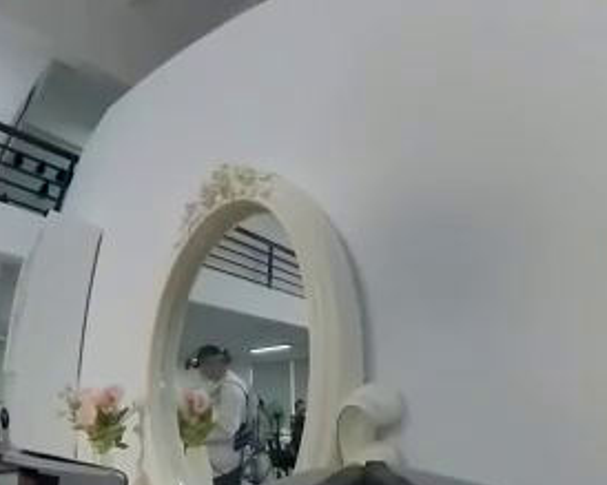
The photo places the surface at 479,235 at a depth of 34 centimeters.
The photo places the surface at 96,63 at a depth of 374 centimeters.
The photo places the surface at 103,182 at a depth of 178 centimeters.
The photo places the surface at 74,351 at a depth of 120 centimeters.
